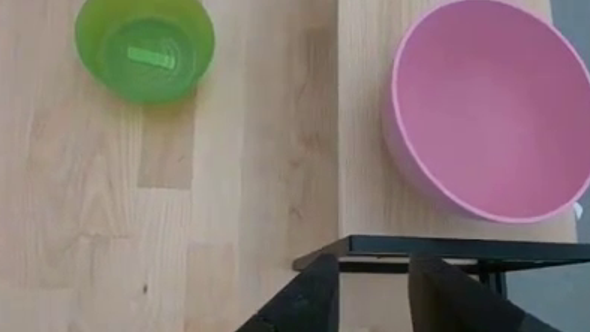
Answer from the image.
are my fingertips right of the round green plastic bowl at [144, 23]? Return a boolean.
true
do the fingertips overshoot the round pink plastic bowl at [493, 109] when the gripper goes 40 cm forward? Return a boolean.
true
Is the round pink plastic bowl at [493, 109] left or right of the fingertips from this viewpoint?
right
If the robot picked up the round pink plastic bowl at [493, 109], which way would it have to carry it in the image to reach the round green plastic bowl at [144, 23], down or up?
up
